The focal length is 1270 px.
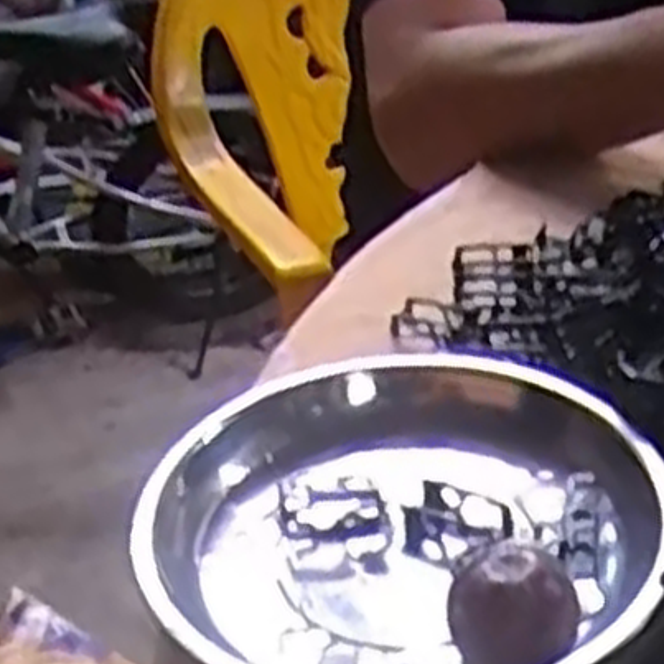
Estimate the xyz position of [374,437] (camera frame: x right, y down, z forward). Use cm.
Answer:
(1.7, 4.2, 50.3)

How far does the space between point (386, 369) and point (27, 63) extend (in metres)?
1.43

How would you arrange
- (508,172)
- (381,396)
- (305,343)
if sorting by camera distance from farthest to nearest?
(508,172) > (305,343) > (381,396)

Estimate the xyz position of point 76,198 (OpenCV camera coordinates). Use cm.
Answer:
(-38.5, -20.0, 200.0)

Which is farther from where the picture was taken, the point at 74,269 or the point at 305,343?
the point at 74,269

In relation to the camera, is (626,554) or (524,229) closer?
(626,554)

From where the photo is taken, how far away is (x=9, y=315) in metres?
1.96

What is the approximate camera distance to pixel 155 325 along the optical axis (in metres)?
2.11

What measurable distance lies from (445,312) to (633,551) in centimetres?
19.2

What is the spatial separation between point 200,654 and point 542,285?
0.29m

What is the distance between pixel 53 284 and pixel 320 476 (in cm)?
153.9

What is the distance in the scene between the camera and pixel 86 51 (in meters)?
1.84

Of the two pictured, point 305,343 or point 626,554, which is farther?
point 305,343

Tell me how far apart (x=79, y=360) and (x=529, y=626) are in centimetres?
170.4

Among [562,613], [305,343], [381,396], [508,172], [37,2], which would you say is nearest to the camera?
[562,613]

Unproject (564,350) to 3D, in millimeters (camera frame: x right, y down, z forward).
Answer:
(100, 8, 543)

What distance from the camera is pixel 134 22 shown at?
1922 mm

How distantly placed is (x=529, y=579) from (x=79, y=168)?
5.483 feet

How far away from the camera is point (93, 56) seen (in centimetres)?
184.5

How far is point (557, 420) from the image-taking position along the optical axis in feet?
1.55

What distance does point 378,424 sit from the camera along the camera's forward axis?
0.50 metres

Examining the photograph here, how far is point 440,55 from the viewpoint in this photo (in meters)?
0.77

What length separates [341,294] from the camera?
0.62 metres
